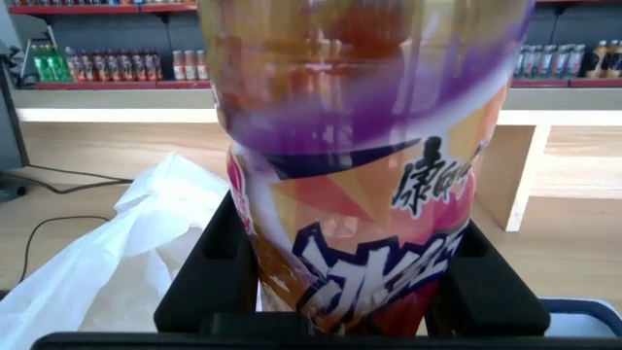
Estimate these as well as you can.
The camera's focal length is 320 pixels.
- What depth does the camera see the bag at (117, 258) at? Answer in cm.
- About 31.5cm.
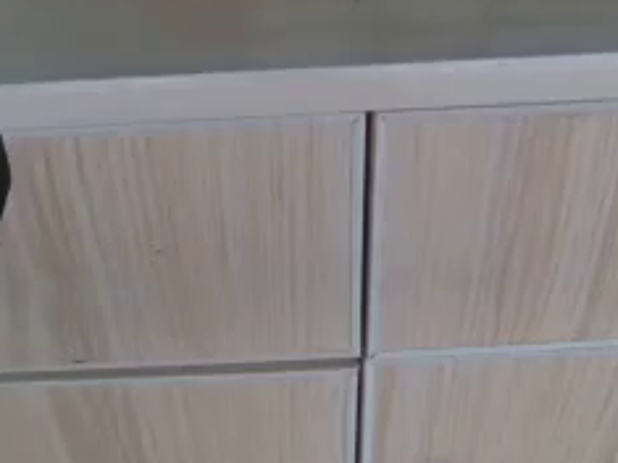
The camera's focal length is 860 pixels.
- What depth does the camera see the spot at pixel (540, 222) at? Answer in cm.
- About 29.7cm.
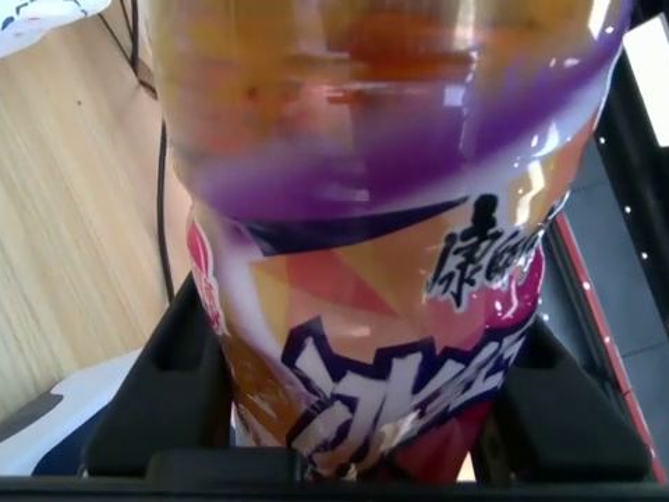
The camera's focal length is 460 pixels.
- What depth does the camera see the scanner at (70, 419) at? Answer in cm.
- About 13.7cm.
